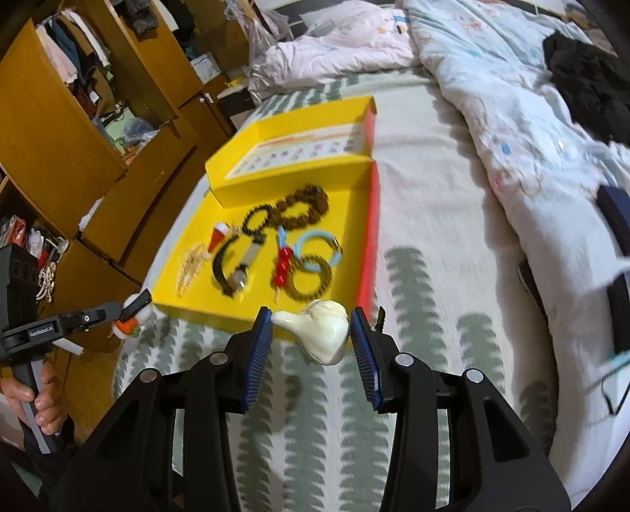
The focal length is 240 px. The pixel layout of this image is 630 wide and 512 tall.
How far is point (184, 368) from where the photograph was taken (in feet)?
1.002

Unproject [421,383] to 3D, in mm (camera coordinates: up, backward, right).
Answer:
(-42, -65, 36)

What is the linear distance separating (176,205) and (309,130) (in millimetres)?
948

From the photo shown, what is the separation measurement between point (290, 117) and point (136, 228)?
2.844 ft

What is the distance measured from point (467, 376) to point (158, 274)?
0.547 meters

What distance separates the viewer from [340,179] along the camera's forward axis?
377 millimetres

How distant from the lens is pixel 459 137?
364 mm

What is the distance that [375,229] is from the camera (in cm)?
28.1

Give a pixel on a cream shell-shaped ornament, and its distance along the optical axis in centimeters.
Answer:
[321,331], 11.3 centimeters

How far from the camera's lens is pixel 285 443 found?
0.684 ft

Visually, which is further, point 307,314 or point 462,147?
point 462,147

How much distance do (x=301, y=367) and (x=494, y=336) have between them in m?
0.217

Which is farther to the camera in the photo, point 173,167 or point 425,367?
point 173,167

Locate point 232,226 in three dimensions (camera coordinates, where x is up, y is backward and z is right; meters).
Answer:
(0.050, -0.433, -0.144)

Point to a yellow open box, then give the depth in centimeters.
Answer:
(236, 166), 50.8 centimeters

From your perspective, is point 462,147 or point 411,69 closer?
point 462,147

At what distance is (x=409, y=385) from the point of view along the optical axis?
0.065 metres

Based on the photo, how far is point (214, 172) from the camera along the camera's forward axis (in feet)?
1.517

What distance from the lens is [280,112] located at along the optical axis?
2.307 feet
